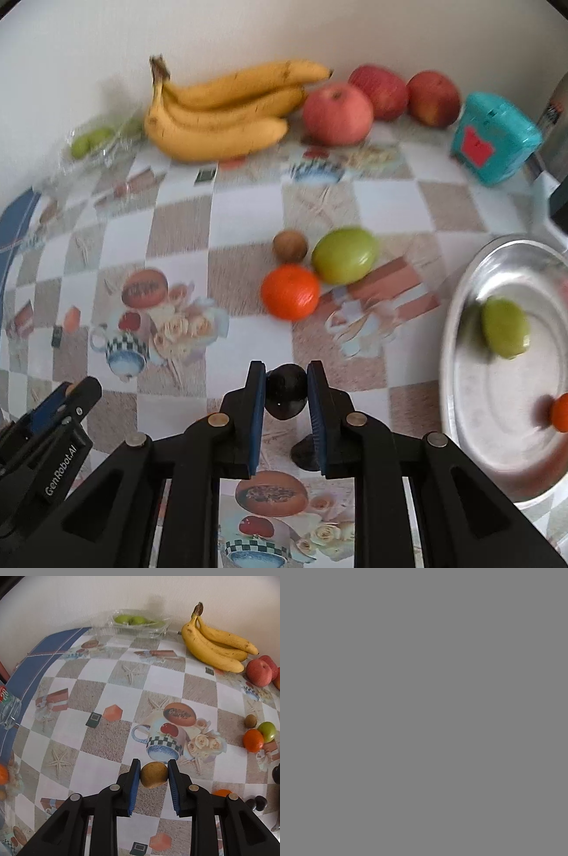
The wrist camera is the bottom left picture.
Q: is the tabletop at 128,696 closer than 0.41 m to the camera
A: yes
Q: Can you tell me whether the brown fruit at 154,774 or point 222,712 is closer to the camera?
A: The brown fruit at 154,774 is closer.
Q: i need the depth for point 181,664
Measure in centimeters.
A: Somewhere near 24.8 cm.
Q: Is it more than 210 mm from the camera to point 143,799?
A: no
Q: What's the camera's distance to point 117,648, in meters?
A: About 0.279 m from the camera.
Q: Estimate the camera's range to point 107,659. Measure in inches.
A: Maybe 10.0 in.
